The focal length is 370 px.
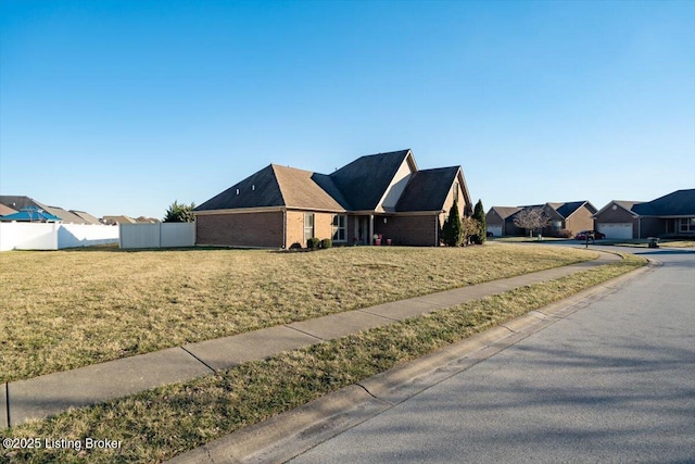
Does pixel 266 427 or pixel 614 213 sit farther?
pixel 614 213

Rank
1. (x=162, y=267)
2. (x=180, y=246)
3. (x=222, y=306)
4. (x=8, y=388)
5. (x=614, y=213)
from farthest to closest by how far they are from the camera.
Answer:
(x=614, y=213) > (x=180, y=246) > (x=162, y=267) > (x=222, y=306) > (x=8, y=388)

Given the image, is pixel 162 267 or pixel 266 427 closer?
pixel 266 427

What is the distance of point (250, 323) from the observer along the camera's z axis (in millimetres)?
6383

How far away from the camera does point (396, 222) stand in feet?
95.6

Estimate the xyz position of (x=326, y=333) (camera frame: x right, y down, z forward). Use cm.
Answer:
(-34, 163, 594)

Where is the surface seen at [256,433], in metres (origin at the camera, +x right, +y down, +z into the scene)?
(-0.79, 1.75, 3.20)

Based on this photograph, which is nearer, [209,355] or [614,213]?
[209,355]

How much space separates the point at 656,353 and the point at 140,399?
265 inches

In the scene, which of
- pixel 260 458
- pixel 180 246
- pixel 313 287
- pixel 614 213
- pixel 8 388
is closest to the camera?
pixel 260 458

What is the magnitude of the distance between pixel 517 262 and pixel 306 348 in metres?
14.9

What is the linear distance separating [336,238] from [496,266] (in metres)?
13.4

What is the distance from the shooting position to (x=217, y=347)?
5203 mm

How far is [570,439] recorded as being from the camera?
319cm

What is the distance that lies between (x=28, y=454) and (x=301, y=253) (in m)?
17.4

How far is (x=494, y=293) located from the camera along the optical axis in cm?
948

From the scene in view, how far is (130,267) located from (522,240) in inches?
1802

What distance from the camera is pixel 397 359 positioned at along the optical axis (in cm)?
493

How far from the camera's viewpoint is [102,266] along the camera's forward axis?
14.2m

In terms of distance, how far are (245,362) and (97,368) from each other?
1.73 m

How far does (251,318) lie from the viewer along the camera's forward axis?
664cm

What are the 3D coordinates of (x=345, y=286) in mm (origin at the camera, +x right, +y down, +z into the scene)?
(-45, 1498, 10156)

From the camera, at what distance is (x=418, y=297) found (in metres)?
8.95
